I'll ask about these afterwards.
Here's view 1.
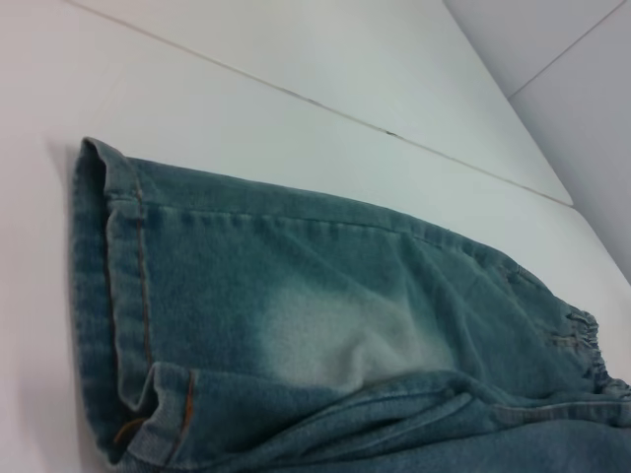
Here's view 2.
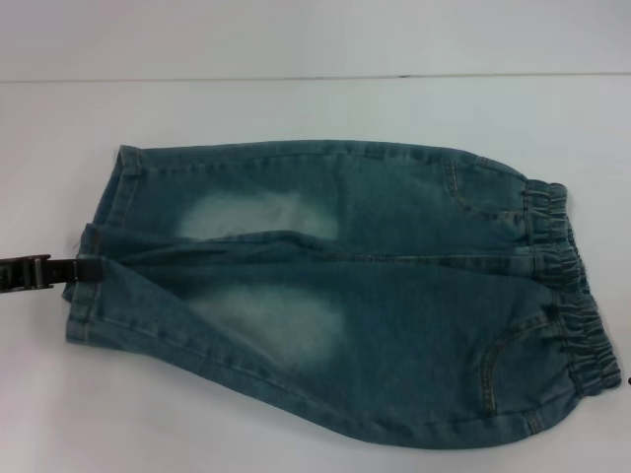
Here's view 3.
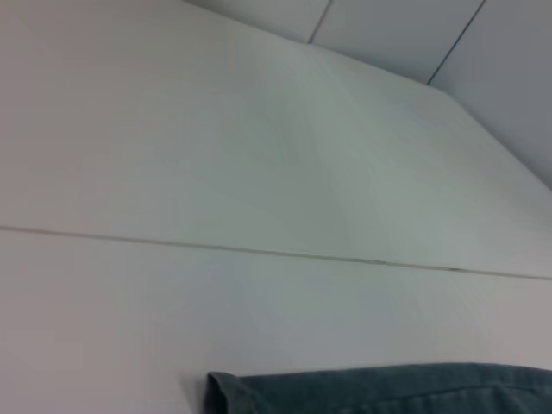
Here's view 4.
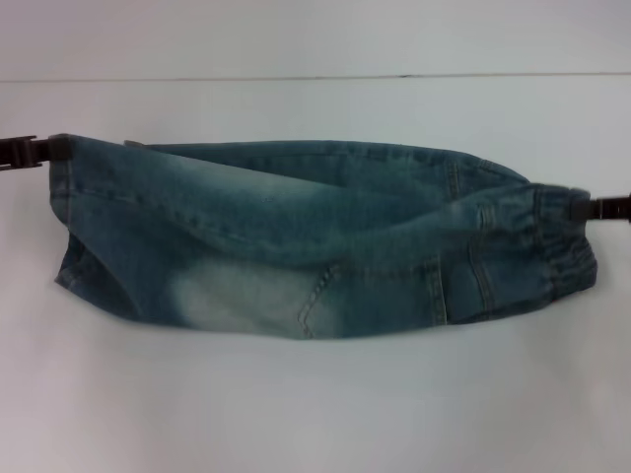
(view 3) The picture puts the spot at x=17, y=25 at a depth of 55 cm.
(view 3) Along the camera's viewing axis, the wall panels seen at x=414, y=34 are 110 cm out.
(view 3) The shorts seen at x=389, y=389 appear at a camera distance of 37 cm.
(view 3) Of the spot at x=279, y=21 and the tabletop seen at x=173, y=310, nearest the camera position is the tabletop seen at x=173, y=310.
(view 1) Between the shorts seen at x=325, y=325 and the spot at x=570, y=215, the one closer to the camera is the shorts seen at x=325, y=325.
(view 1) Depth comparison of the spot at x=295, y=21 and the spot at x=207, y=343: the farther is the spot at x=295, y=21.
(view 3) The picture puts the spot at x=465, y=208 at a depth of 72 cm.
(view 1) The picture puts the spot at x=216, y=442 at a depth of 23 cm.
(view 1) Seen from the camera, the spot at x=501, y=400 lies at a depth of 39 cm.
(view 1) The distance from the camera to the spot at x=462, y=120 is 78 cm.
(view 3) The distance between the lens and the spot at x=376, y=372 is 37 cm.
